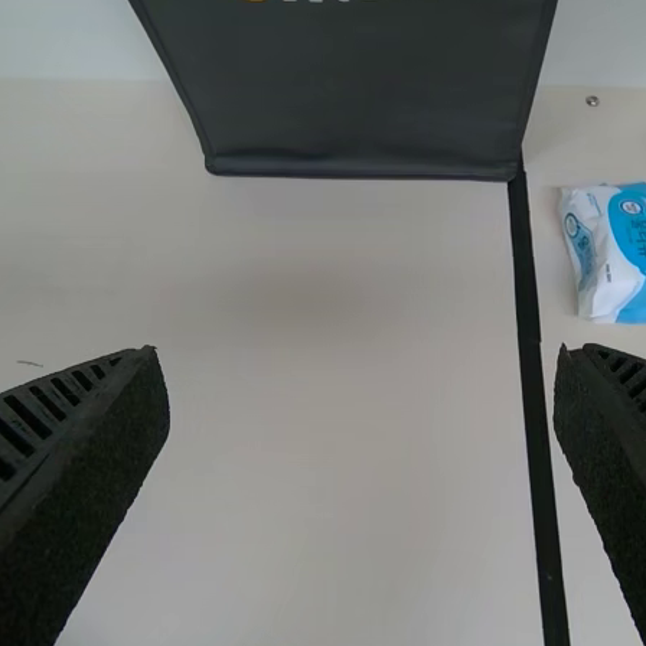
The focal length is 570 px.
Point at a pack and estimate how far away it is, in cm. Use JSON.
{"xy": [629, 254], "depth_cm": 44.1}
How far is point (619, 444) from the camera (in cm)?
8.5
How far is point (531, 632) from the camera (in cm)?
38.3
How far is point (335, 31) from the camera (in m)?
0.41
